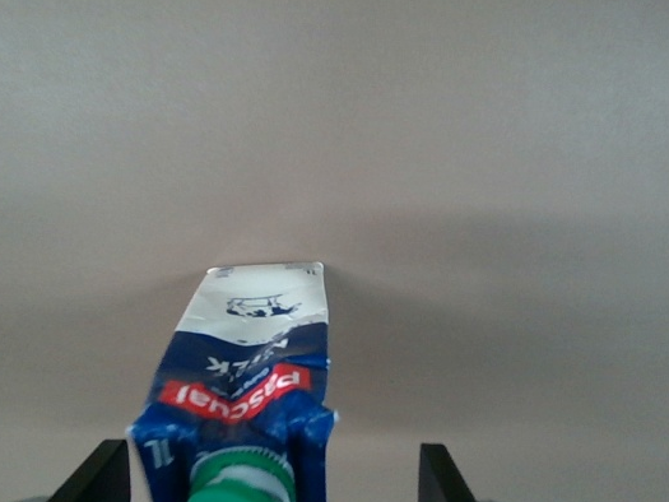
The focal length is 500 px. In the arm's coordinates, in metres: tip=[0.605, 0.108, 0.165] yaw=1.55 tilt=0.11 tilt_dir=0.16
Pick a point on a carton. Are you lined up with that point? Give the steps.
Carton: pixel (247, 382)
Spot straight below the gripper: (279, 455)
Offset right in the image ~ -0.010 m
Offset up in the image ~ 0.021 m
Image right, in the arm's axes = (cos(yaw), sin(yaw)) = (cos(1.55), sin(1.55)) = (0.021, 1.000)
Image up, in the arm's axes = (-sin(yaw), cos(yaw)) = (-1.000, 0.021)
Move = offset right * image right + offset up * image up = -0.010 * (0.021, 1.000) + 0.021 * (-1.000, 0.021) = (-0.021, -0.010) m
New position = tip + move = (0.605, 0.108) + (-0.021, -0.010) = (0.584, 0.098) m
Length of the move = sqrt((-0.021)**2 + (-0.010)**2) = 0.023 m
Lined up (within 0.02 m)? 0.023 >= 0.02, so no
